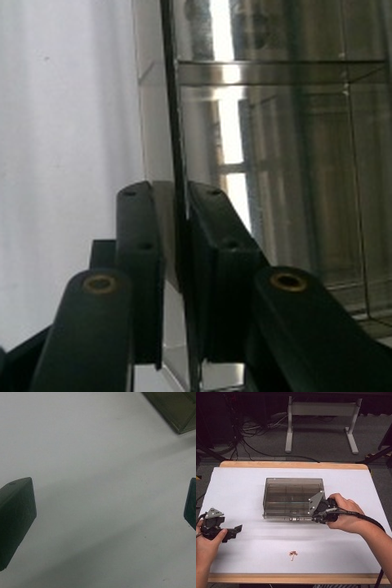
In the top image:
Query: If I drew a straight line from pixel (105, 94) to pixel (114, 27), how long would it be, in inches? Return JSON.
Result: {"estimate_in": 1.2}
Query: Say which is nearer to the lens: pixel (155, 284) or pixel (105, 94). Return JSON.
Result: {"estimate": "pixel (155, 284)"}
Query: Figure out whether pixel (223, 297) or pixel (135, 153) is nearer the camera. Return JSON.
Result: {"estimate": "pixel (223, 297)"}
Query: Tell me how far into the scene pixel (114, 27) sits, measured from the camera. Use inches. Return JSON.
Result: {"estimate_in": 7.1}
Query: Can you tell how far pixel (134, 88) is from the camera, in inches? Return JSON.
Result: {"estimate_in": 7.2}
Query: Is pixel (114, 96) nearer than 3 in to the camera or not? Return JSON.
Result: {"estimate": false}
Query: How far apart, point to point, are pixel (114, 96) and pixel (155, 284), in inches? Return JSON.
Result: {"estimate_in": 4.8}
